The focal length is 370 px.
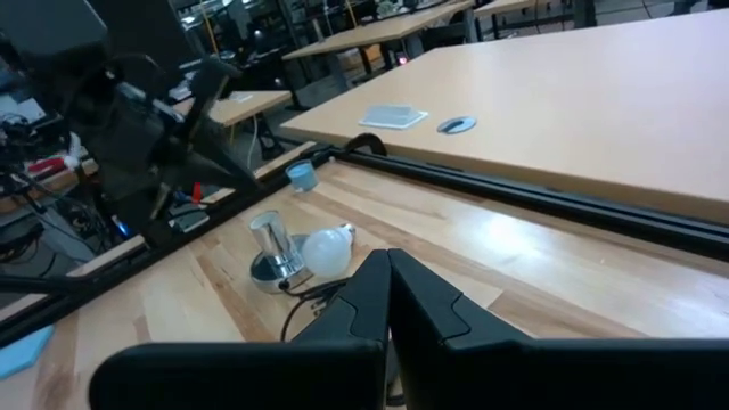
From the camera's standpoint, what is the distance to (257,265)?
1.604ft

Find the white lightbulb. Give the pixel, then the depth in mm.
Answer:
(326, 253), 429 mm

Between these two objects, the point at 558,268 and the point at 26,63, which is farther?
the point at 558,268

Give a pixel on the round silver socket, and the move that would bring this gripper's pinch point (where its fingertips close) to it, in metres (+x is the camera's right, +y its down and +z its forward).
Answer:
(273,244), offset (-0.120, 0.034, 0.349)

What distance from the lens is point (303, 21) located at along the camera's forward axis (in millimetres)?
4019

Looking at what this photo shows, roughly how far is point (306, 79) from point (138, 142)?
157.45 inches

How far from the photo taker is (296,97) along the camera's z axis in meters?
4.164

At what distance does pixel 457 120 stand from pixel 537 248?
414 millimetres

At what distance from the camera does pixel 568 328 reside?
29.6cm

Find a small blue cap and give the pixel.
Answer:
[301,174]

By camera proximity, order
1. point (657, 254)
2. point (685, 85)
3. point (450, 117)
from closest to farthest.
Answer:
point (657, 254) → point (685, 85) → point (450, 117)

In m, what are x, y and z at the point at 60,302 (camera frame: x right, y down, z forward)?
(-0.478, 0.159, 0.581)

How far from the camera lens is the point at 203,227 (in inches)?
26.63

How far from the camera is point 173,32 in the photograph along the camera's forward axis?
131.20 inches

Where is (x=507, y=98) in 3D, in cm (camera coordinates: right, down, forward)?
(29.7, -21.2, 75.9)

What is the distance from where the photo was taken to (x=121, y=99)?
12.78 inches

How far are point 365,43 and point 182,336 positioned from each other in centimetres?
267.7

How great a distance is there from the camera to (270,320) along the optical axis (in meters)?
0.419

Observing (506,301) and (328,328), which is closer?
(328,328)
